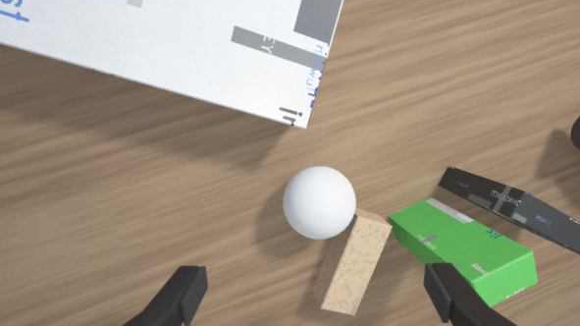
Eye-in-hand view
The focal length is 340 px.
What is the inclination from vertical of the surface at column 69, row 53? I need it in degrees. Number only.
90
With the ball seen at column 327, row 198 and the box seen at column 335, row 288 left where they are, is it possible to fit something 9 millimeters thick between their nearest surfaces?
No.
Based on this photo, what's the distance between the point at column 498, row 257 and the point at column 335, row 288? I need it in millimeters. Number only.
96
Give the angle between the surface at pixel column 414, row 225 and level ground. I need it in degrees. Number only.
90
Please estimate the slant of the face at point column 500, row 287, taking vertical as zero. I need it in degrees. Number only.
90
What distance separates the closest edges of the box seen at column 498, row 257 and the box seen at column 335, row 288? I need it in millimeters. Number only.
7
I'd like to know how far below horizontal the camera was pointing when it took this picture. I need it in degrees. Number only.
75
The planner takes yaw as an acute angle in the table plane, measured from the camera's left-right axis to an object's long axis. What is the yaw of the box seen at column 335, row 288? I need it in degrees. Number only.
70
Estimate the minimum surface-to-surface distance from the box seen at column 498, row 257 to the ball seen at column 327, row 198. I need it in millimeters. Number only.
37
